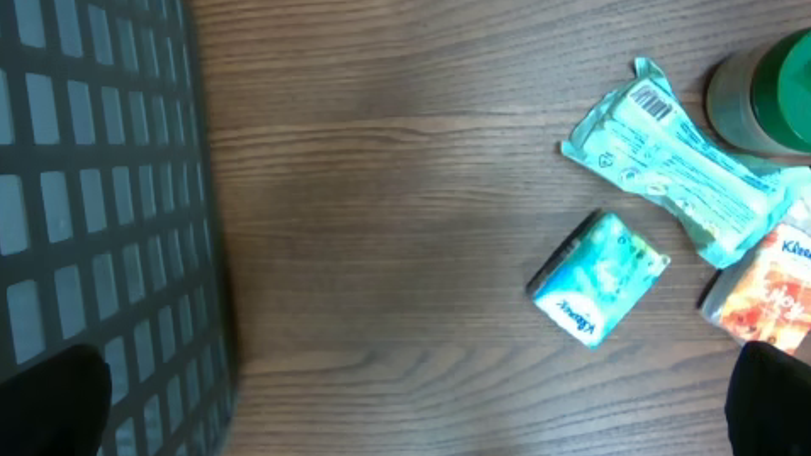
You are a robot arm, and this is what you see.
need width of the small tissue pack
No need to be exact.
Approx. 75 millimetres.
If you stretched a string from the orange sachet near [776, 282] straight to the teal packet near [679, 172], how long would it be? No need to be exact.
Approx. 89 millimetres.
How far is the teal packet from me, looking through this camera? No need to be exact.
Approx. 326 millimetres.
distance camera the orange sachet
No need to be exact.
Approx. 327 millimetres.
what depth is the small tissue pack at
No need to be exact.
Approx. 340 millimetres.
